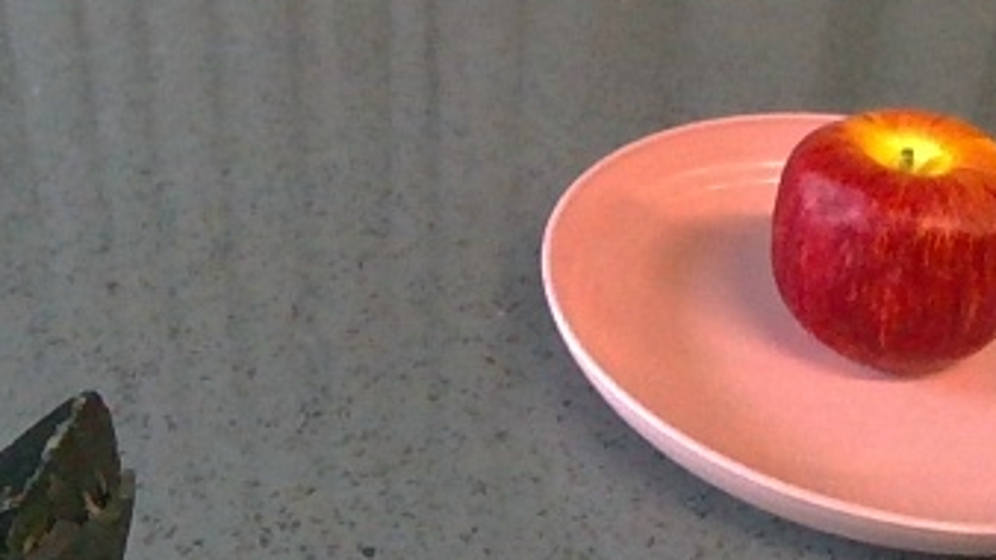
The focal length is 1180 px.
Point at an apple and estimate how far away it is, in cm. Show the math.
Position in the image: (900, 243)
Endpoints: (874, 367), (925, 112)
Size in pixels = sqrt((925 - 874)**2 + (367 - 112)**2) = 260 px
Physical size ~ 7.2 cm
Distance from the camera = focal length * physical size / size in pixels = 1180 * 7.2 / 260 = 32.7 cm
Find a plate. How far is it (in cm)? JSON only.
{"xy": [693, 325], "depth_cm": 35.8}
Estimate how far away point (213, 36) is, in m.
0.561
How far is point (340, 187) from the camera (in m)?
0.440
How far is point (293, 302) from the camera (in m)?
0.376
